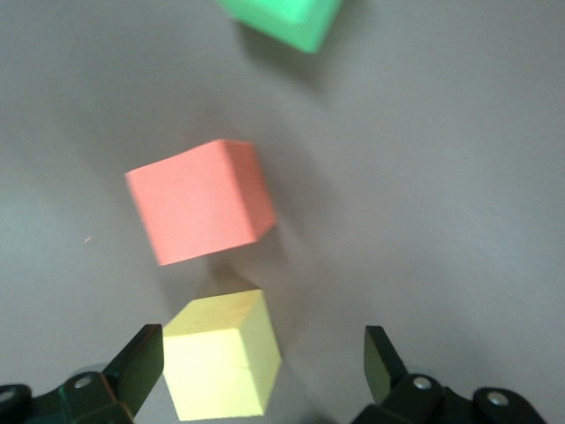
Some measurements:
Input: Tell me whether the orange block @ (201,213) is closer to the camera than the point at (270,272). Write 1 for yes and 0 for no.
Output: 1
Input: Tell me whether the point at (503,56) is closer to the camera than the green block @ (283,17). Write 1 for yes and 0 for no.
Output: 0
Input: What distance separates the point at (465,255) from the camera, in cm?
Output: 22.9cm
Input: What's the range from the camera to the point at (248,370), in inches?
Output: 8.2in
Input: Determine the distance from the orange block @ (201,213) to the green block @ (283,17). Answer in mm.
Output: 111mm
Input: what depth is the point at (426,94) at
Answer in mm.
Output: 214mm
